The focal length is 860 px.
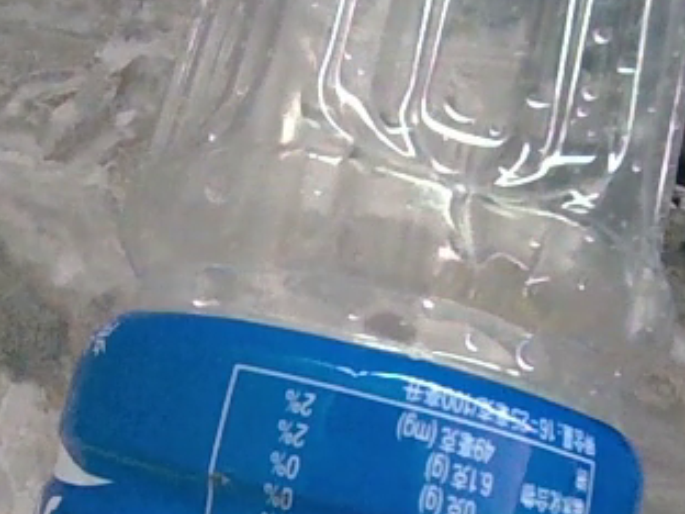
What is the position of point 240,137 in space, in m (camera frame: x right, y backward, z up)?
(-0.010, -0.085, 0.012)

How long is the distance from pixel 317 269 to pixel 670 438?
33.4cm

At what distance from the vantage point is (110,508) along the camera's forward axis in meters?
0.07

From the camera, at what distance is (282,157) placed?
82mm

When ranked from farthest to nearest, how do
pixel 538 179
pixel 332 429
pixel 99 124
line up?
pixel 99 124
pixel 538 179
pixel 332 429

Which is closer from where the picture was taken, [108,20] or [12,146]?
[12,146]

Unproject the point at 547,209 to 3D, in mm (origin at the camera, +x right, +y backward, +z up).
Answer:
(19, -83, 4)

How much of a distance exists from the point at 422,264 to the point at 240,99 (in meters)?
0.03

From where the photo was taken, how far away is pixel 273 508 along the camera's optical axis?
62mm

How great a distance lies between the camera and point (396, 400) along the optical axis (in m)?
0.06

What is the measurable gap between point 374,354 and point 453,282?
16 millimetres

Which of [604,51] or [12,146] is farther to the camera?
[12,146]

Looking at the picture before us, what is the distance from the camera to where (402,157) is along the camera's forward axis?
0.270 ft

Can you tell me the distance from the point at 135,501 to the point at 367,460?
0.02 meters

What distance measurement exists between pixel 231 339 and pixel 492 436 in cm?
2.1

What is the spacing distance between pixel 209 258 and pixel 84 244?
10.75 inches

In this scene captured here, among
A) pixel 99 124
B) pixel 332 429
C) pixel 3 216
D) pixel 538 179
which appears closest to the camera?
pixel 332 429

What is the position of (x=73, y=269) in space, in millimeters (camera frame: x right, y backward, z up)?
(-106, -332, -5)

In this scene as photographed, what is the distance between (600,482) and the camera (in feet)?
0.23

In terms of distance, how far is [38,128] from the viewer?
35.6cm

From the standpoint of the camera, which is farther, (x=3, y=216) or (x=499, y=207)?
(x=3, y=216)

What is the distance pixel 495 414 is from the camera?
0.07 m

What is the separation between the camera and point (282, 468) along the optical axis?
62mm
